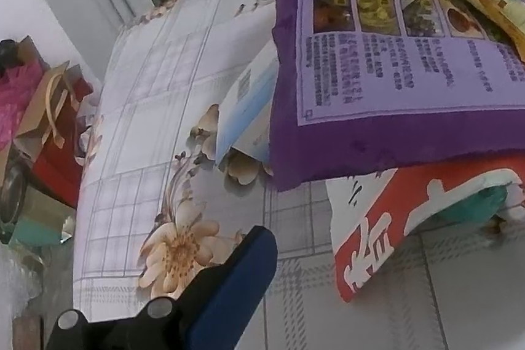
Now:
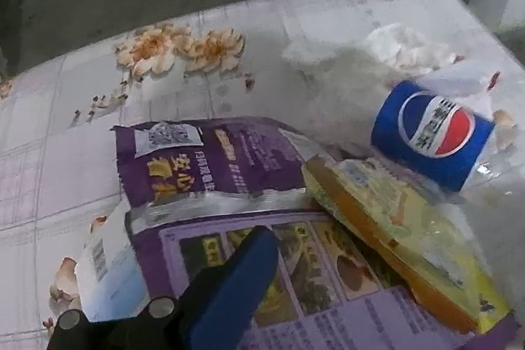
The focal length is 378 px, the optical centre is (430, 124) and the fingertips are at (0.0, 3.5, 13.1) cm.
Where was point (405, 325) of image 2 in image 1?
[504, 70]
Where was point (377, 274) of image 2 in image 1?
[486, 32]
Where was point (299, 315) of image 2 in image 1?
[402, 34]
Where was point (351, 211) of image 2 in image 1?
out of view
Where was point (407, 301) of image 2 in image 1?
[511, 56]
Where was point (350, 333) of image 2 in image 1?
[447, 58]
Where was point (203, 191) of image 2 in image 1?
out of view
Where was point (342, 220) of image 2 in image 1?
out of view
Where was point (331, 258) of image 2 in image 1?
[444, 8]
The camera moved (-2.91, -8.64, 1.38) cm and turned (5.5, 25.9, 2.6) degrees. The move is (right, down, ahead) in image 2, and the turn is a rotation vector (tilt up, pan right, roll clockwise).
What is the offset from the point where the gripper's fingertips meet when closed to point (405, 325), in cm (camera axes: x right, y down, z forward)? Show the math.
Match in image 1: (504, 70)
Lens distortion: too large to triangulate
Depth ≈ 13.4 cm
Right of the camera ≈ -1.0 cm
Down from the camera ≈ 8.0 cm
From the fingertips = (right, down, depth) - fingertips = (-1.0, 8.0, 13.4) - (0.0, 3.5, 13.1) = (-1.0, 4.5, 0.3) cm
Would closing now pinch that exact spot? no
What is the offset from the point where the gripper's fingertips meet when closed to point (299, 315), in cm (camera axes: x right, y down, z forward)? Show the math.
Match in image 1: (402, 34)
Lens distortion: too large to triangulate
Depth ≈ 11.4 cm
Right of the camera ≈ -4.6 cm
Down from the camera ≈ 6.7 cm
From the fingertips = (right, down, depth) - fingertips = (-4.6, 6.7, 11.4) - (0.0, 3.5, 13.1) = (-4.6, 3.2, -1.7) cm
Would closing now pinch that exact spot? no
